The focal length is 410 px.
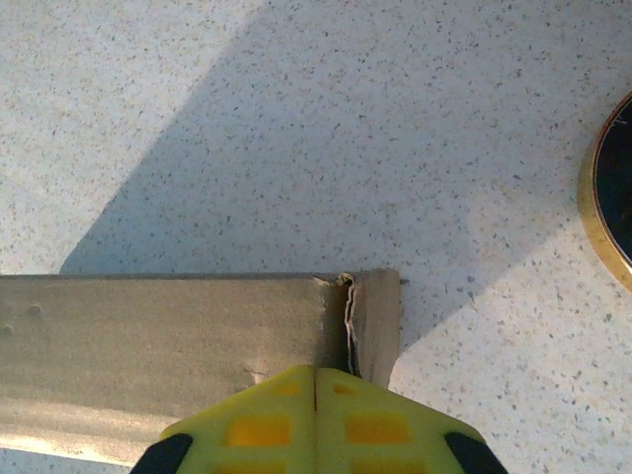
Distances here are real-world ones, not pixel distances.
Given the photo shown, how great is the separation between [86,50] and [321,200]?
0.964ft

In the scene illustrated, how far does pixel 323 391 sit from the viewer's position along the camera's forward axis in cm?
7.8

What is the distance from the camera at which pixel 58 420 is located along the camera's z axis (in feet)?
0.441

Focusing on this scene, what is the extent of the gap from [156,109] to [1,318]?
0.242 meters

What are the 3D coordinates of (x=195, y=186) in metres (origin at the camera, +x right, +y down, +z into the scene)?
(-0.093, -0.039, 0.314)

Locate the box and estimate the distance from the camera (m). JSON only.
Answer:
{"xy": [143, 339], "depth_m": 0.126}

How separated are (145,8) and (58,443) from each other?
385 mm

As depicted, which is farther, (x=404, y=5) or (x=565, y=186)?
(x=404, y=5)

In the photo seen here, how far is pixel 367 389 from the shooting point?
79mm

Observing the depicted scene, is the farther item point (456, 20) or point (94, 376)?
point (456, 20)

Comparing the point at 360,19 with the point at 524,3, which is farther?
the point at 360,19

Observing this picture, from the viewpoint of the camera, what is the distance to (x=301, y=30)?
324 millimetres

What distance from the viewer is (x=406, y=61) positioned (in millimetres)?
292

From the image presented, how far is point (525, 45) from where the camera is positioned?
0.889 feet

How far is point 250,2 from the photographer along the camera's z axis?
0.347 meters

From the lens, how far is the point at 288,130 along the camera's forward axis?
0.997 feet

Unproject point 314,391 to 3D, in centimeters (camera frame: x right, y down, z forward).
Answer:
(0.0, 3.0, 7.8)

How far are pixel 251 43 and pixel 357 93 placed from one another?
0.353 feet
